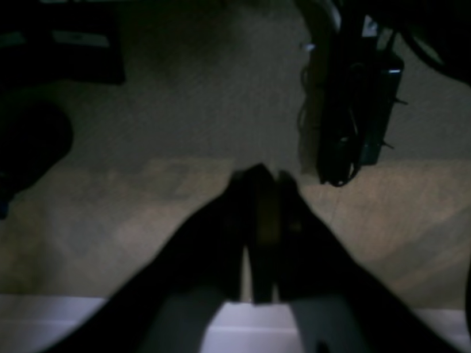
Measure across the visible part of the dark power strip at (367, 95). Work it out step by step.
Physical size ≈ 12.8 cm
Endpoints: (325, 90), (398, 100)
Apparent size = √((398 - 325)² + (100 - 90)²) = 74 px
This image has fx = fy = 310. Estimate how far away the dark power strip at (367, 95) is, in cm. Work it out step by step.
Distance = focal length · physical size / apparent size = 310 · 12.8 / 74 = 53.6 cm
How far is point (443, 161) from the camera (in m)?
0.686
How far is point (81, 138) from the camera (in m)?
0.679
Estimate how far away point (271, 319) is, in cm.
116.6
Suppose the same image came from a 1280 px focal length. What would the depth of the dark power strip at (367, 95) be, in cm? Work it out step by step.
Distance = focal length · physical size / apparent size = 1280 · 12.8 / 74 = 221.4 cm
